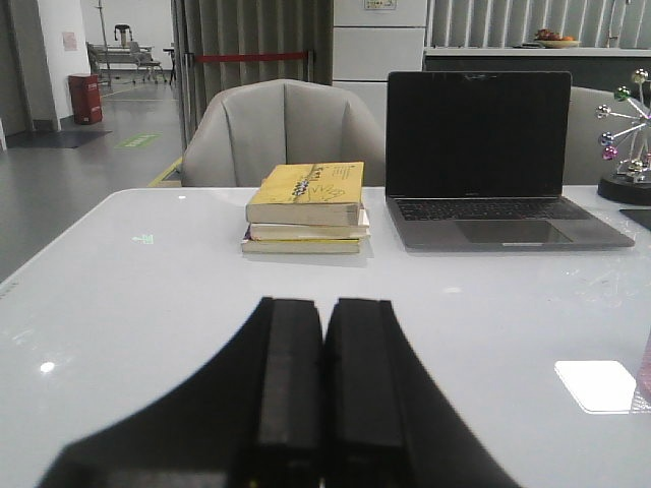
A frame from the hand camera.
<question>Length of the straight line joining the surface at 476,146 and the surface at 288,416?
A: 117 cm
B: 80 cm</question>
<answer>B: 80 cm</answer>
<question>Tell me if the surface at 230,330 is nearer to the camera than 80 cm.
A: Yes
B: No</question>
<answer>A: Yes</answer>
<question>Depth reading at the surface at 30,426?
A: 36 cm
B: 20 cm</question>
<answer>A: 36 cm</answer>
